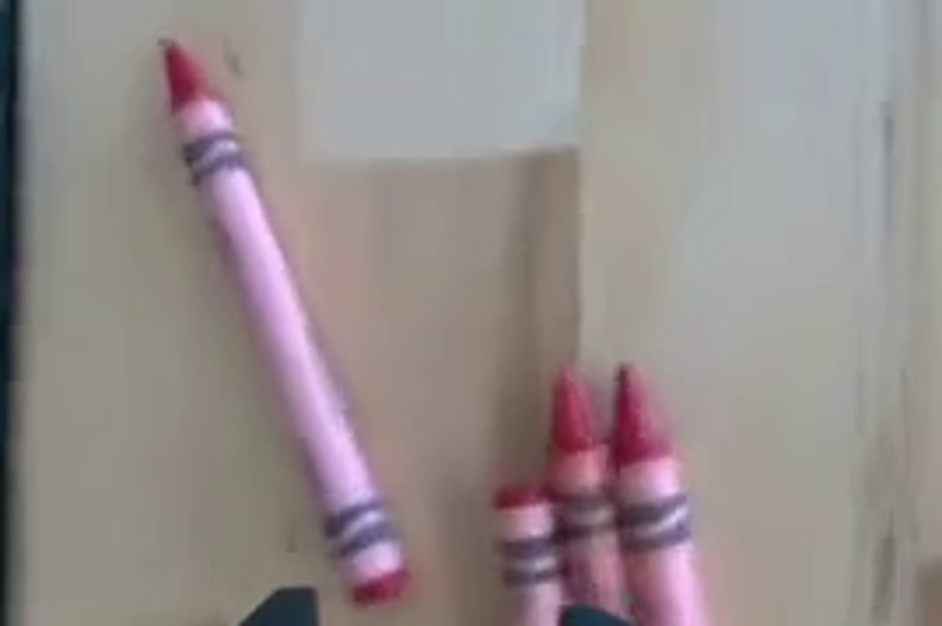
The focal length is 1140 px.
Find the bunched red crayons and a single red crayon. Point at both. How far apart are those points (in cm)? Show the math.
Bunched red crayons: pixel (586, 533), depth ~ 15.8 cm
Single red crayon: pixel (281, 319), depth ~ 17.2 cm
Gap in the image plane ~ 5.3 cm
Depth gap = 17.2 - 15.8 = 1.4 cm
Distance = sqrt(gap in the image plane**2 + depth gap**2) = sqrt(5.3**2 + 1.4**2) = 5.5 cm
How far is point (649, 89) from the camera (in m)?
0.16
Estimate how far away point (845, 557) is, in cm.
14.9
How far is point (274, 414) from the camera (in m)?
0.18
